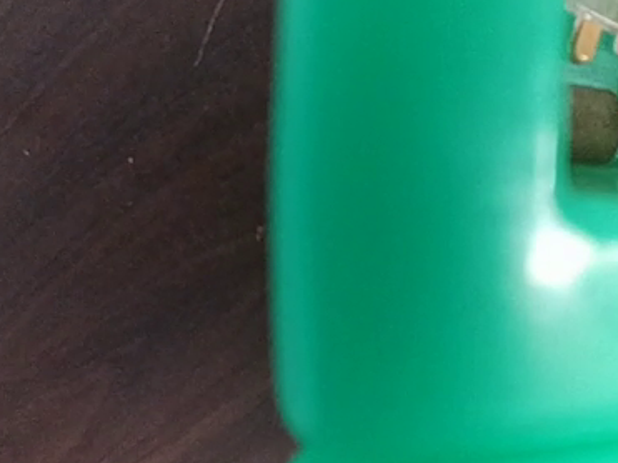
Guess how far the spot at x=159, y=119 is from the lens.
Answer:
17.5 cm
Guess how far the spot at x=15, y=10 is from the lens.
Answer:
18.2 cm
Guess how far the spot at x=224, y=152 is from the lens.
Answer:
17.2 cm
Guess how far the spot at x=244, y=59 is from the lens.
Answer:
16.8 cm
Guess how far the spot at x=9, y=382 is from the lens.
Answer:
19.7 cm
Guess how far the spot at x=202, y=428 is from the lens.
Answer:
18.3 cm
